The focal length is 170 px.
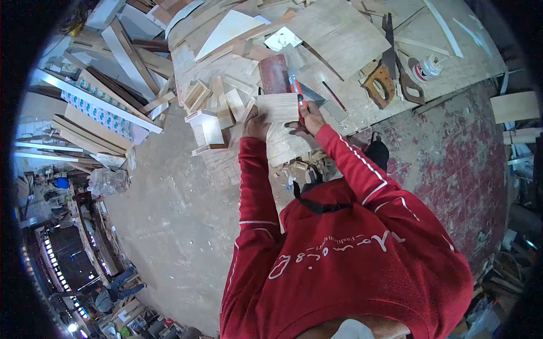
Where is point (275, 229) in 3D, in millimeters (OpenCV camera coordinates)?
(-12, 129, 400)

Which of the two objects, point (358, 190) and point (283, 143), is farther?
point (283, 143)

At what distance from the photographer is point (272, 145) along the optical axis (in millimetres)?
609

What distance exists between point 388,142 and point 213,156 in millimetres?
1120

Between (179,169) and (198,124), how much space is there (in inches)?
47.80

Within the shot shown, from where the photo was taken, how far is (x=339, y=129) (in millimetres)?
546

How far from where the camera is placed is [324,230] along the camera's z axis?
30.5 cm

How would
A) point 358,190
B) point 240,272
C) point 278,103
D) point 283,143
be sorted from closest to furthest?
point 240,272, point 358,190, point 278,103, point 283,143

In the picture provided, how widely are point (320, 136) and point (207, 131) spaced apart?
1.458 feet

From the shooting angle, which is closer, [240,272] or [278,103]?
[240,272]

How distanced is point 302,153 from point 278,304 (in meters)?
0.482

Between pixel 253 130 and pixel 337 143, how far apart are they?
0.209 m

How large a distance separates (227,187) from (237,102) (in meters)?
0.323

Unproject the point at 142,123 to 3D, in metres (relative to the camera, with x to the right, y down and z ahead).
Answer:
(-1.715, -0.647, 1.569)

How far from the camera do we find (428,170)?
3.332ft

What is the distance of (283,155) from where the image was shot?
1.988ft

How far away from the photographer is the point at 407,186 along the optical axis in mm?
1082

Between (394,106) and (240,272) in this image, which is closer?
(240,272)

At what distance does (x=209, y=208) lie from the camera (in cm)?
150.0

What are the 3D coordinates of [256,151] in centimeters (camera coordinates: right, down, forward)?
(-6.0, -5.7, 42.0)

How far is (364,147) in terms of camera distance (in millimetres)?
1093

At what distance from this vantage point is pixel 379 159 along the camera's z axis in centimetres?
101.6

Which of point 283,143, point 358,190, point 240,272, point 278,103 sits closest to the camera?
point 240,272
